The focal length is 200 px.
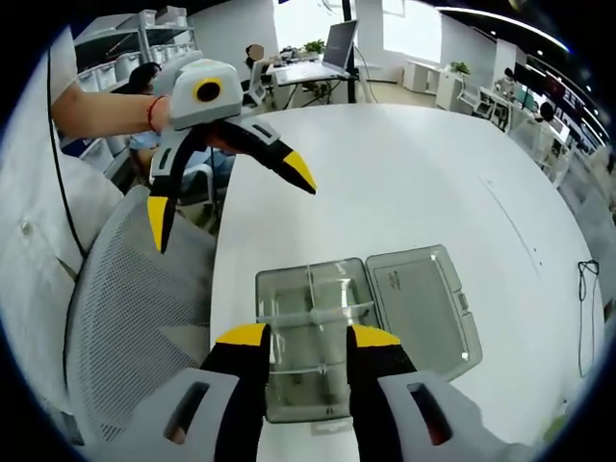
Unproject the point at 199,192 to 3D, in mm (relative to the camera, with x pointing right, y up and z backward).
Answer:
(-560, 222, -922)

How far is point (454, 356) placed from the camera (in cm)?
14.9

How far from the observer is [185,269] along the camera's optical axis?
9.57 inches

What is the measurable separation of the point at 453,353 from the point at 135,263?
1.249 feet

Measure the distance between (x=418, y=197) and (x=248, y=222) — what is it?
0.290m

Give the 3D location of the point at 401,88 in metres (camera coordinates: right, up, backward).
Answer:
(2.087, 3.308, -3.333)

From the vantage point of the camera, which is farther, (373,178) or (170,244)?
(373,178)

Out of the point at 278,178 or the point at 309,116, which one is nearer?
the point at 278,178

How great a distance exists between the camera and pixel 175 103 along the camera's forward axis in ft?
0.396

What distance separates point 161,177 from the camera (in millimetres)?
140

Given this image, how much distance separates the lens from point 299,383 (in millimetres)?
174

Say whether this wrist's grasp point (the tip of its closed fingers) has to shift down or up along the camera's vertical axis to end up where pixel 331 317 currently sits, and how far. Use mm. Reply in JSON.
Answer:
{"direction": "down", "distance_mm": 30}

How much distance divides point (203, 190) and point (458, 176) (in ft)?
3.371

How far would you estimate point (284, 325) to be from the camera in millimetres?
216

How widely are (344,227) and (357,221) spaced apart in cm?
2.3

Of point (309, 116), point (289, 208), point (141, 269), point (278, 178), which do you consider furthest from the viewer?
point (309, 116)

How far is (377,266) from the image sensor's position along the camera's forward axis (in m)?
0.217

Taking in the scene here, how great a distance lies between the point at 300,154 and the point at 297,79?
0.400 metres

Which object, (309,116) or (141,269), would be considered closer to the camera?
(141,269)

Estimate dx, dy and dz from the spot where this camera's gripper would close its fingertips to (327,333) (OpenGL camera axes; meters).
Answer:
(0.017, -0.047, -0.081)

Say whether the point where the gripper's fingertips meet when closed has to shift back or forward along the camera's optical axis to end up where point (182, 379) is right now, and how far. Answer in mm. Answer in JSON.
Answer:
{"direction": "back", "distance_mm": 76}

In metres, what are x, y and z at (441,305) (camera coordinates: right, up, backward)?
(0.151, -0.080, -0.187)

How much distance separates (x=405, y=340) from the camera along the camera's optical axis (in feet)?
0.556

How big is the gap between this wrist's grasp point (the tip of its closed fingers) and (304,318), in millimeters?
92

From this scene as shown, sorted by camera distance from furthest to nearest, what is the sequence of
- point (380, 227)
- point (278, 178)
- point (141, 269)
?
point (278, 178)
point (380, 227)
point (141, 269)

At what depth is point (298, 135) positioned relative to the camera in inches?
18.76

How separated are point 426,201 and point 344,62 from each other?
619 millimetres
